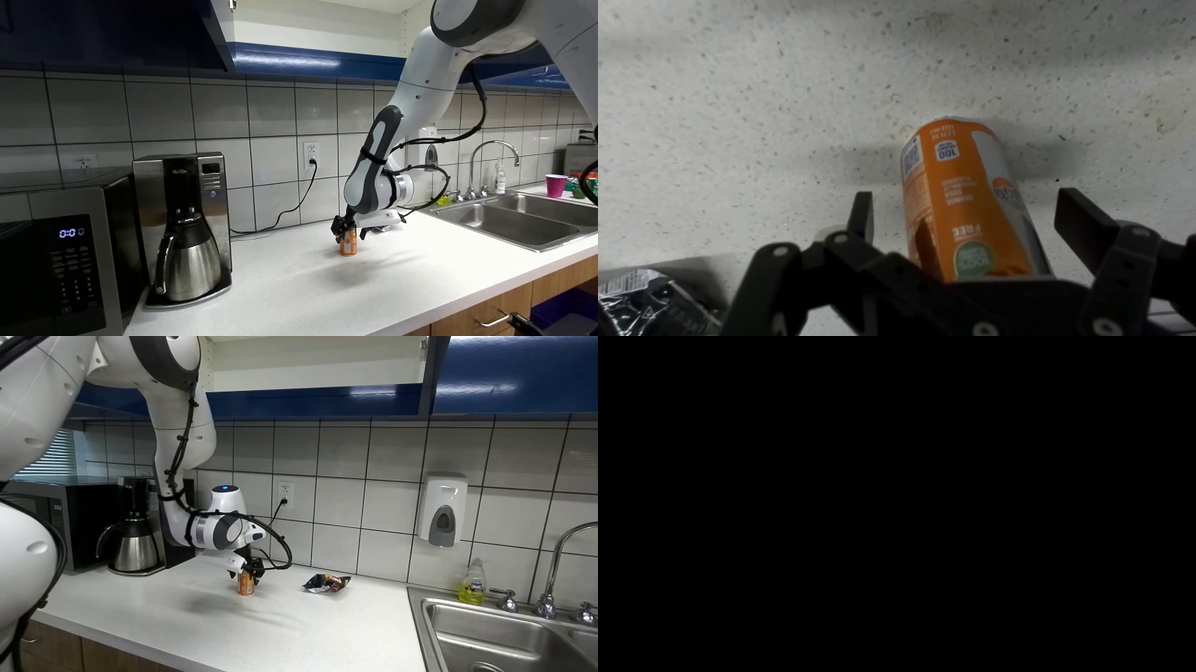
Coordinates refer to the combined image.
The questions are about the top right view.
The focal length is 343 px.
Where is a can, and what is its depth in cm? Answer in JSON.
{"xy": [960, 187], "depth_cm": 14.4}
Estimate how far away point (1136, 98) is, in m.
0.17
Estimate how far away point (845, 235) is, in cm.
11.8
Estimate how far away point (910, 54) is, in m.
0.15
